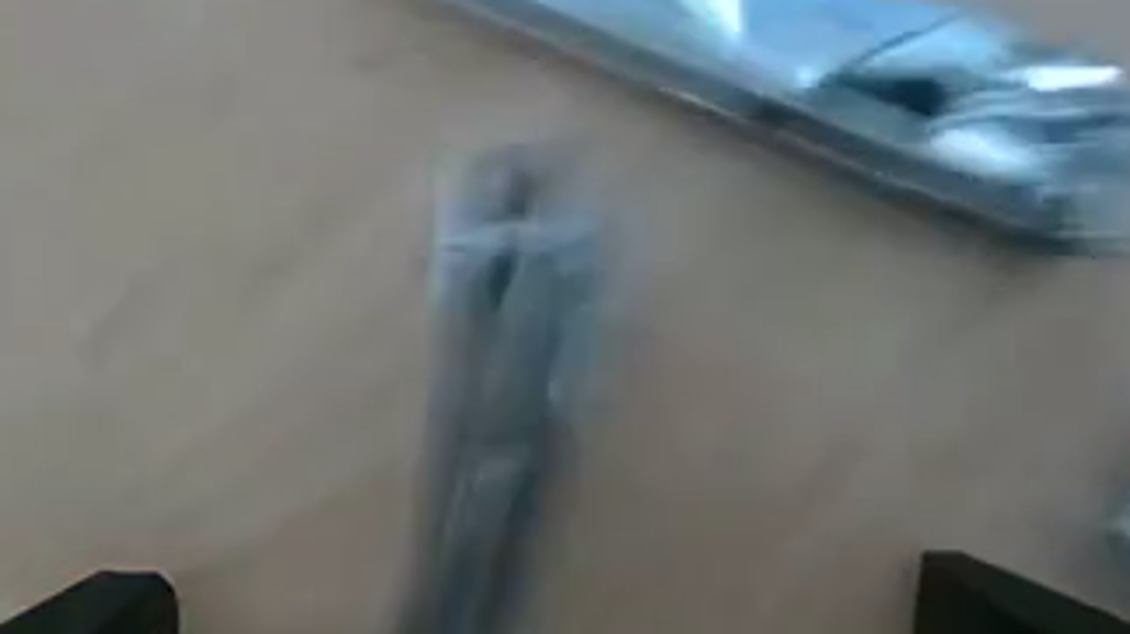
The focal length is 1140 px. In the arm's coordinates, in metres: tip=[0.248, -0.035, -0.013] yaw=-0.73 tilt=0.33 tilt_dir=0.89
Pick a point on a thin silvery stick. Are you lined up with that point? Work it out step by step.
Thin silvery stick: pixel (481, 523)
Spot straight below the gripper: (540, 588)
Offset right in the picture ≈ -0.006 m
Offset up in the picture ≈ 0.007 m
Picture right, in the arm's axes = (cos(yaw), sin(yaw)) = (cos(-0.73), sin(-0.73)) = (0.745, -0.667)
Picture up, in the arm's axes = (-sin(yaw), cos(yaw)) = (0.667, 0.745)
Move = offset right × picture right + offset up × picture up = -0.006 × (0.745, -0.667) + 0.007 × (0.667, 0.745) = (0.000, 0.009) m
Target = tip + move = (0.248, -0.035) + (0.000, 0.009) = (0.248, -0.026) m
Distance to move = √(0.000² + 0.009²) = 0.009 m
Lined up (within 0.02 m)? 0.009 < 0.02, so yes
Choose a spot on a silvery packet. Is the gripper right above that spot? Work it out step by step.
Silvery packet: pixel (743, 36)
Spot straight below the gripper: (540, 588)
Offset right in the picture ≈ 0.018 m
Offset up in the picture ≈ 0.052 m
Picture right, in the arm's axes = (cos(yaw), sin(yaw)) = (cos(-0.73), sin(-0.73)) = (0.745, -0.667)
Picture up, in the arm's axes = (-sin(yaw), cos(yaw)) = (0.667, 0.745)
Move = offset right × picture right + offset up × picture up = 0.018 × (0.745, -0.667) + 0.052 × (0.667, 0.745) = (0.048, 0.027) m
Target = tip + move = (0.248, -0.035) + (0.048, 0.027) = (0.296, -0.008) m
Distance to move = √(0.048² + 0.027²) = 0.055 m
Lined up (within 0.02 m)? 0.055 ≥ 0.02, so no
